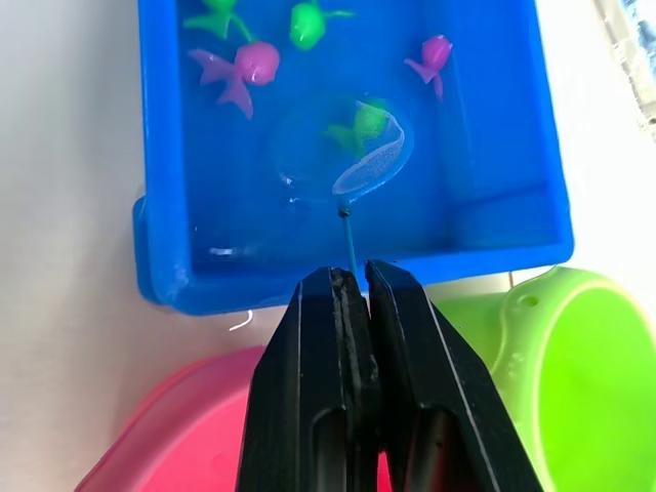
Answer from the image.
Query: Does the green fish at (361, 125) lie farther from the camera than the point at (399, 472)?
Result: Yes
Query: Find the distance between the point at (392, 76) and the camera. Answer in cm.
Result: 23.6 cm
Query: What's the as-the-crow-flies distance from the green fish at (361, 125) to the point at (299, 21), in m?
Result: 0.058 m
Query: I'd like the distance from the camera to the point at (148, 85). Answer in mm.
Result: 116 mm
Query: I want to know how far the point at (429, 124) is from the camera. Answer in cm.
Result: 24.6 cm
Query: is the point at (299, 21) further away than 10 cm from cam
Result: Yes
